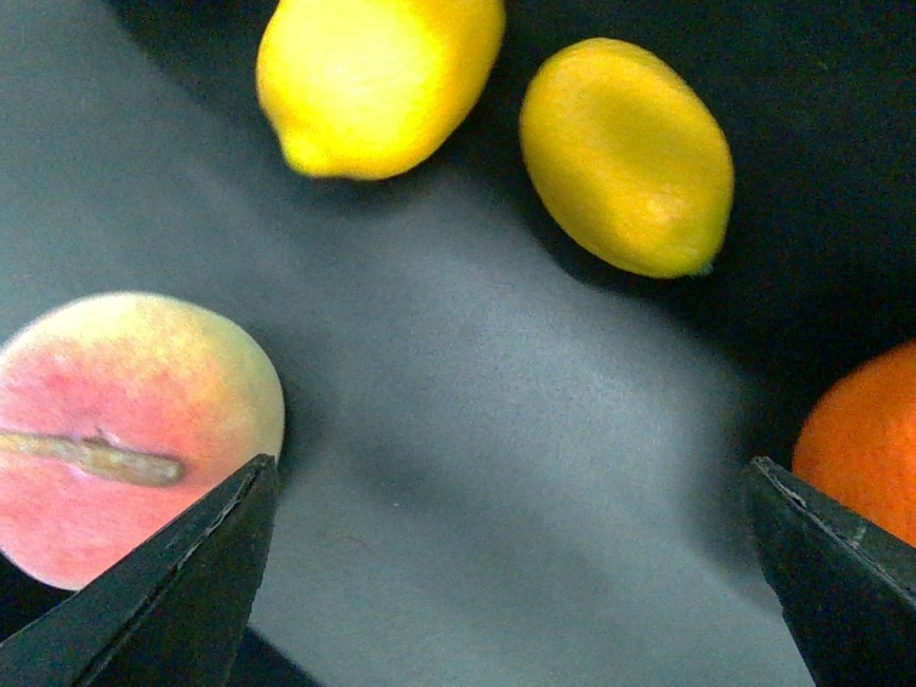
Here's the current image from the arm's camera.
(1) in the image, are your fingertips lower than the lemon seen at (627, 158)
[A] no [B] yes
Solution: [B]
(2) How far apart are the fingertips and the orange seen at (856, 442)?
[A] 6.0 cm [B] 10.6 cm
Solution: [B]
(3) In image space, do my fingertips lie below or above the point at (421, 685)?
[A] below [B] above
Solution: [B]
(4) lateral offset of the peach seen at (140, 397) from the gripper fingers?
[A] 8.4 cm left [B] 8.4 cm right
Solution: [A]
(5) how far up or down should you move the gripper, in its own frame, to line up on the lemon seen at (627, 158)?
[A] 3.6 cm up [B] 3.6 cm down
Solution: [A]
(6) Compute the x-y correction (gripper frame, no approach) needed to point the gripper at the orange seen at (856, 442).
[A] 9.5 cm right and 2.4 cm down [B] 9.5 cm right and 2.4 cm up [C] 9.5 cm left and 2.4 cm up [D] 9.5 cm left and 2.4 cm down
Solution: [A]
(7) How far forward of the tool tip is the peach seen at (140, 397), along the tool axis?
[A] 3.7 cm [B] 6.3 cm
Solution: [A]
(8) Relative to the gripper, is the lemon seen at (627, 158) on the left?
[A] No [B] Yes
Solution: [A]
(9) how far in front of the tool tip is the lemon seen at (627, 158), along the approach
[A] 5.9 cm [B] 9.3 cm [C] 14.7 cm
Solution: [B]
